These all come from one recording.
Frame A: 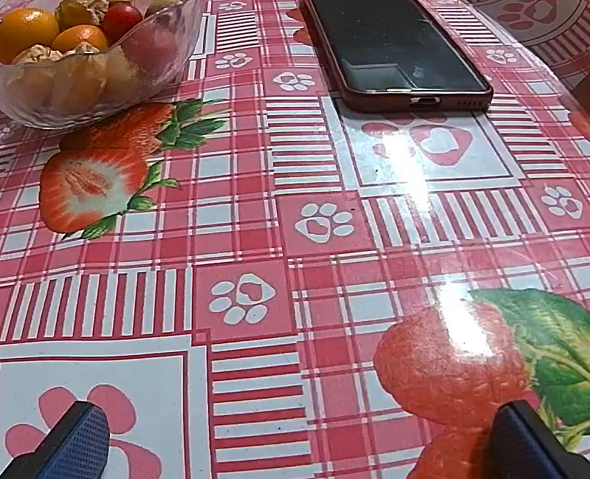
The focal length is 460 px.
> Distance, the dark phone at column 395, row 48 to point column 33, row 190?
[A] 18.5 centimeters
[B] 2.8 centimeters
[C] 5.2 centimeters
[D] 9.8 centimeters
A
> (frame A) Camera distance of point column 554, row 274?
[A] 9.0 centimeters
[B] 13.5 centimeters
B
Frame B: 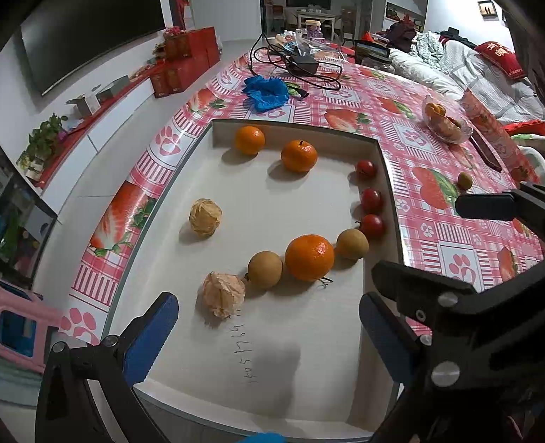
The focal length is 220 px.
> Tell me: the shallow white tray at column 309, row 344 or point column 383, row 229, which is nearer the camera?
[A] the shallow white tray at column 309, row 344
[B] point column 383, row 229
A
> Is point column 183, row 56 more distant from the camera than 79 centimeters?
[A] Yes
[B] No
A
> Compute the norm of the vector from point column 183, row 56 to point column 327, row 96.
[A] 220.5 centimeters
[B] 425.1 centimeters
A
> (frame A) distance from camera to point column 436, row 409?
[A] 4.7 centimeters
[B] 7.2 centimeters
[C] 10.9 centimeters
C
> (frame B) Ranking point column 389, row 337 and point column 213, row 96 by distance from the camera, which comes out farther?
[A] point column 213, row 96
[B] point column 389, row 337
A
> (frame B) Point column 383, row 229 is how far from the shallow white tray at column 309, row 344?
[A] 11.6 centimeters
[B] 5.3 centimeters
A
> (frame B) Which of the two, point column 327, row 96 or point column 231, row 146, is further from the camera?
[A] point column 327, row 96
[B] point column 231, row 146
A
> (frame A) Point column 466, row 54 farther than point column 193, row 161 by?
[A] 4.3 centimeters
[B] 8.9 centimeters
A
